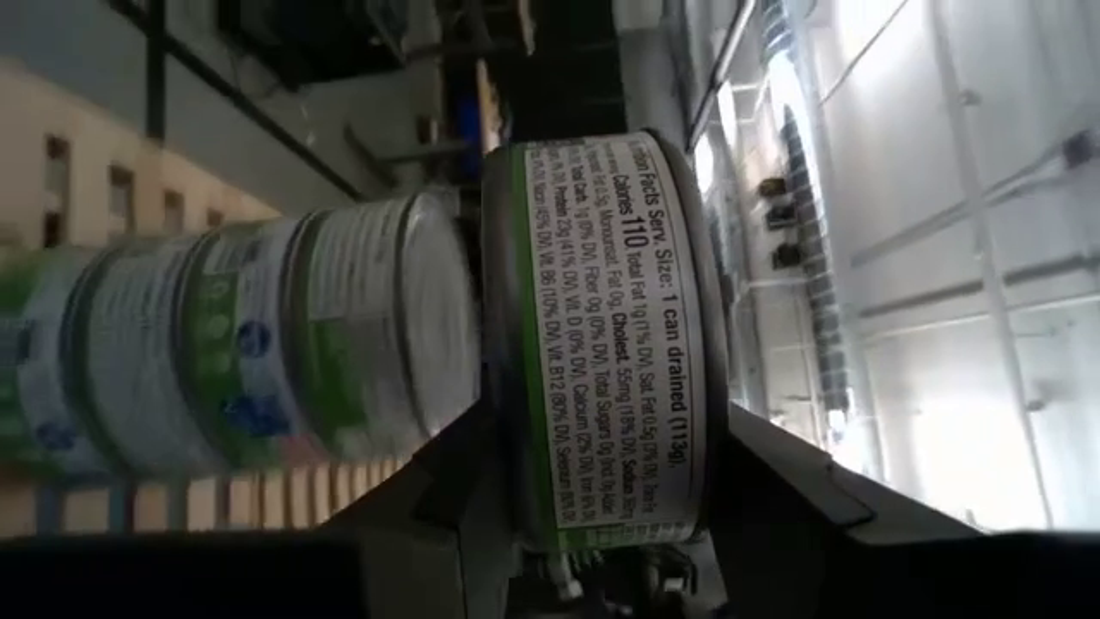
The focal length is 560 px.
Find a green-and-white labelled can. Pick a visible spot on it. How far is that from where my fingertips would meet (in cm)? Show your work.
Where the fingertips would meet: at (605, 412), depth ≈ 11.0 cm
Green-and-white labelled can: at (384, 358), depth ≈ 14.8 cm
Forward = object depth - fingertip depth = 14.8 - 11.0 = 3.8 cm
Right of the fingertips ≈ -5.5 cm
Down from the fingertips ≈ -0.7 cm
Distance = √(forward² + right² + down²) = √(3.8² + (-5.5)² + (-0.7)²) = 6.7 cm
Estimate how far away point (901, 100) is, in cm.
346.8
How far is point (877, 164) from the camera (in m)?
3.716
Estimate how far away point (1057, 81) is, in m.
2.450
